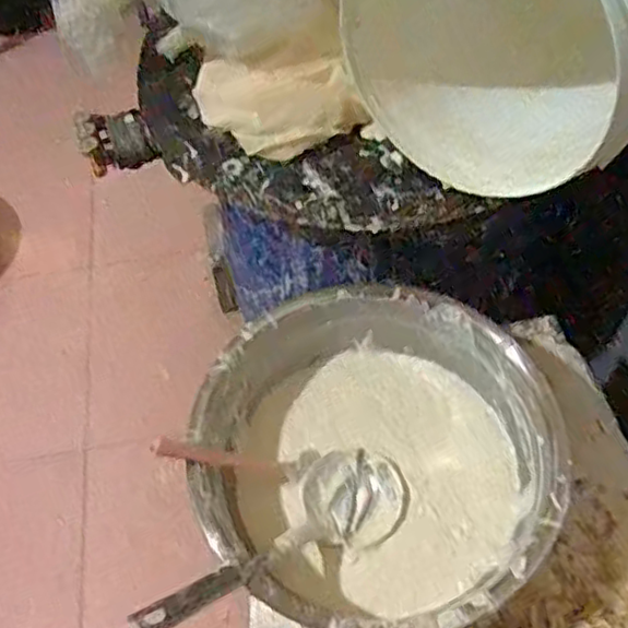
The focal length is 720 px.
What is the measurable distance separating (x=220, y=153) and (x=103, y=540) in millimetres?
923

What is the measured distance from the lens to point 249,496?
80.9cm

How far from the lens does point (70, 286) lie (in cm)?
181.4

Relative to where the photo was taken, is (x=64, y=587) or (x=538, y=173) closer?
(x=538, y=173)

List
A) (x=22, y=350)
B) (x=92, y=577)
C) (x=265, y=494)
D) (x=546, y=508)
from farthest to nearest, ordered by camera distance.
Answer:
(x=22, y=350), (x=92, y=577), (x=265, y=494), (x=546, y=508)

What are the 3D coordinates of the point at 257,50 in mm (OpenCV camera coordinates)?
(-70, -323, 888)

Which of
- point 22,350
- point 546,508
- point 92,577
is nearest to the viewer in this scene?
point 546,508

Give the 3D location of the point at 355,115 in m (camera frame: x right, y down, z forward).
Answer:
(0.050, -0.239, 0.869)

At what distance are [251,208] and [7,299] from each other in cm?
119.1

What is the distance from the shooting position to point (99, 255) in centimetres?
178.9

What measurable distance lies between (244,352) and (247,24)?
39.2 centimetres

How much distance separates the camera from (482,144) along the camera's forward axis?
842mm

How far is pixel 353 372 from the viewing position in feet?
3.000

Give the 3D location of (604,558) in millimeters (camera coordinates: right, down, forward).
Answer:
(320, 269, 795)

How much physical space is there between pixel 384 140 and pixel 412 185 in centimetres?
8.9

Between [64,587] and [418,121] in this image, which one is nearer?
[418,121]

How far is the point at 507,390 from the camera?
0.849 metres

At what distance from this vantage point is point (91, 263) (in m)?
1.798

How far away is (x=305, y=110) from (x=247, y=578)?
0.531 metres

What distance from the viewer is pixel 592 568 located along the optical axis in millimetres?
788

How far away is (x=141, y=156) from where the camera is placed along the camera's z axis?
0.984 meters

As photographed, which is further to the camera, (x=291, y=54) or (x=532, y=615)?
(x=291, y=54)

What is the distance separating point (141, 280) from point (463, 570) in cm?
119.9
